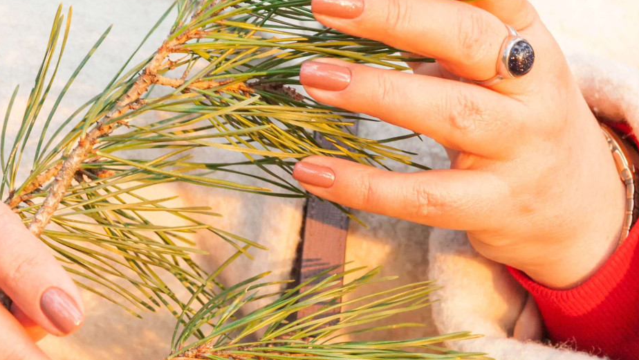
The distance from the camera to the gold bracelet near (627,177) is 19.9 in.
The actual distance between the red sweater cuff near (620,286) and the gold bracelet near (627,177) is close to 1.4 in.
